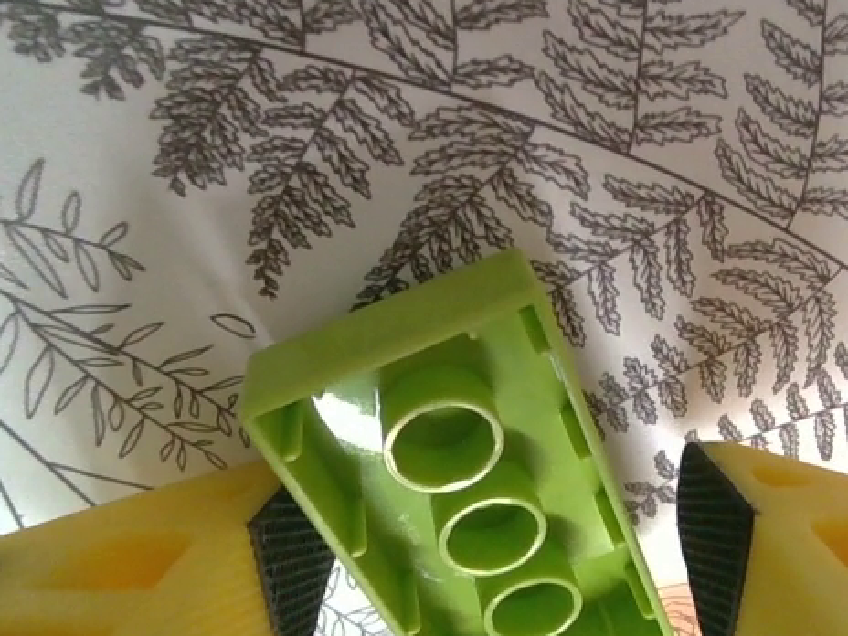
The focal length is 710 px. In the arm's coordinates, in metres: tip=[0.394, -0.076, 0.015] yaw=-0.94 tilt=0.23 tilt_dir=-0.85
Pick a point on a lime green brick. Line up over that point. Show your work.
Lime green brick: pixel (448, 413)
Where the gripper would land: (502, 475)
Gap right in the picture ~ -0.007 m
Gap up in the picture ~ 0.016 m
Picture right, in the arm's axes = (cos(yaw), sin(yaw)) = (cos(-0.94), sin(-0.94)) = (0.590, -0.808)
Picture up, in the arm's axes = (-sin(yaw), cos(yaw)) = (0.808, 0.590)
Move = gap right * picture right + gap up * picture up = -0.007 * (0.590, -0.808) + 0.016 * (0.808, 0.590) = (0.009, 0.015) m
Goal = tip + move = (0.394, -0.076) + (0.009, 0.015) = (0.403, -0.061) m
Length of the move = sqrt(0.009**2 + 0.015**2) = 0.017 m
Lined up to begin with (within 0.02 m)? 0.017 < 0.02, so yes
